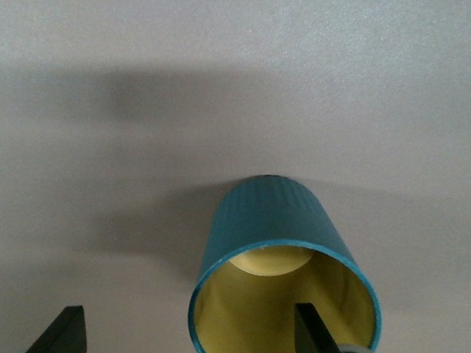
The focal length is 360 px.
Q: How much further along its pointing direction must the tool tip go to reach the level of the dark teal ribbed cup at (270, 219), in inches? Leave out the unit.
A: 0.2
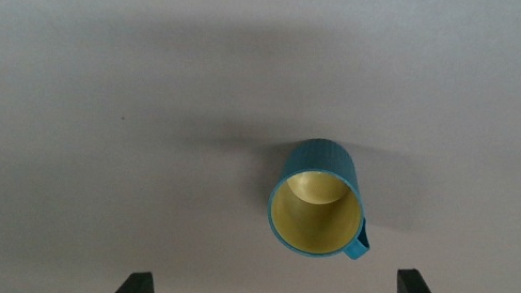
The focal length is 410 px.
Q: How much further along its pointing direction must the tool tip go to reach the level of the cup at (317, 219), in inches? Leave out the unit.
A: 9.9
